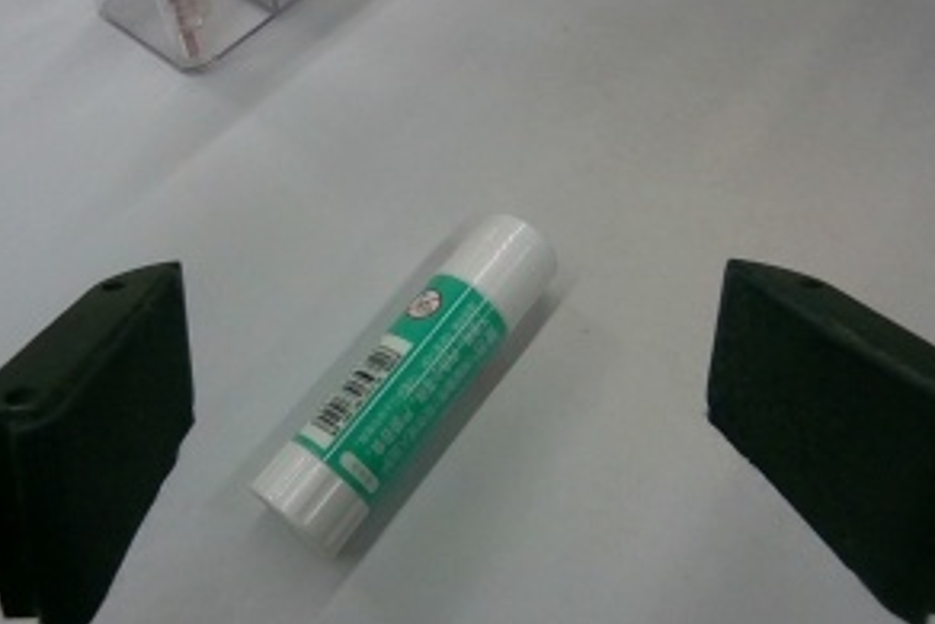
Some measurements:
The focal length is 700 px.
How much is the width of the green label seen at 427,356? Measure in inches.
0.8 inches
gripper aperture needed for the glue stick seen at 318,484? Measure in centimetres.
2.4 centimetres
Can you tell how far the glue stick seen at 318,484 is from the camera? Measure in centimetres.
15.3 centimetres
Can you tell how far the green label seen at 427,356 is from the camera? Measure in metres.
0.168 metres
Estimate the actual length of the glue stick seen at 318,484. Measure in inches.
3.7 inches
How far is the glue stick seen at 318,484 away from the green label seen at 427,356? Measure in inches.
1.5 inches
